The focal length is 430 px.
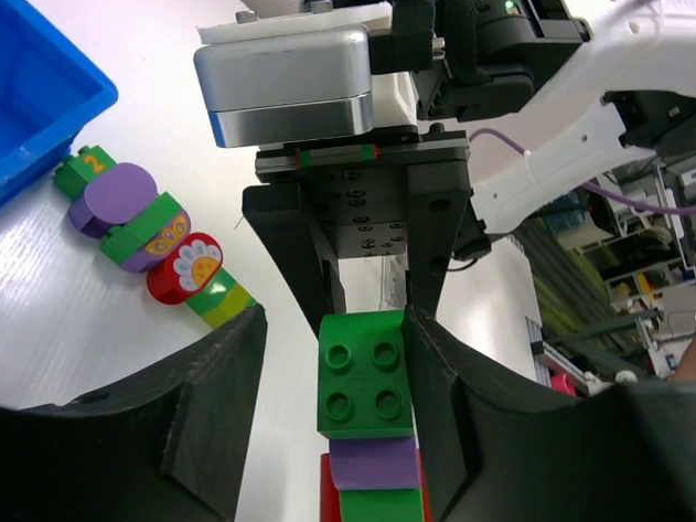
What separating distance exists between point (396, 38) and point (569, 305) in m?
4.676

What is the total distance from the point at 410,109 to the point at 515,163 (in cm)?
39.7

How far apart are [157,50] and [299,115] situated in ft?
1.444

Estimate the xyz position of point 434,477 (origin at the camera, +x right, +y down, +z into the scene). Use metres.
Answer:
(0.020, 0.051, 0.102)

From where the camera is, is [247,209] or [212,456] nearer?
[212,456]

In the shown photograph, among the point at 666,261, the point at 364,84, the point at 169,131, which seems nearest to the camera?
the point at 364,84

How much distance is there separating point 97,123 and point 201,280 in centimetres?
16.6

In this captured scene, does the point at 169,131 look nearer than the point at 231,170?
Yes

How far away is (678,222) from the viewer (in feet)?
2.179

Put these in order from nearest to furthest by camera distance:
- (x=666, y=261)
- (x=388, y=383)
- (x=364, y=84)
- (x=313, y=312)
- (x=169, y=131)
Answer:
1. (x=364, y=84)
2. (x=388, y=383)
3. (x=313, y=312)
4. (x=169, y=131)
5. (x=666, y=261)

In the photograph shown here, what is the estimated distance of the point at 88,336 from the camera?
0.308 m

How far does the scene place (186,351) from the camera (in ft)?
0.334

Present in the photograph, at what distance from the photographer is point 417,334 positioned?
4.79 inches

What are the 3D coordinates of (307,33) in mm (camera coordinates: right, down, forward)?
(-9, -52, 98)

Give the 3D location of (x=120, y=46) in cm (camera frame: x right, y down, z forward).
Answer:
(-22.2, -20.9, 42.2)

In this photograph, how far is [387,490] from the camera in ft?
0.530

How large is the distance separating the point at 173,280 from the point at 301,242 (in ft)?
0.686

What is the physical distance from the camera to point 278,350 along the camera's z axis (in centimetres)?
43.1

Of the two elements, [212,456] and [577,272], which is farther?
[577,272]

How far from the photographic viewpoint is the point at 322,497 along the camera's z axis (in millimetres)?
187

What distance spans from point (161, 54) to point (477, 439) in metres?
0.512

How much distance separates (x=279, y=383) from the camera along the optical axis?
16.42 inches

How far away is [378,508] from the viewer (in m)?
0.163
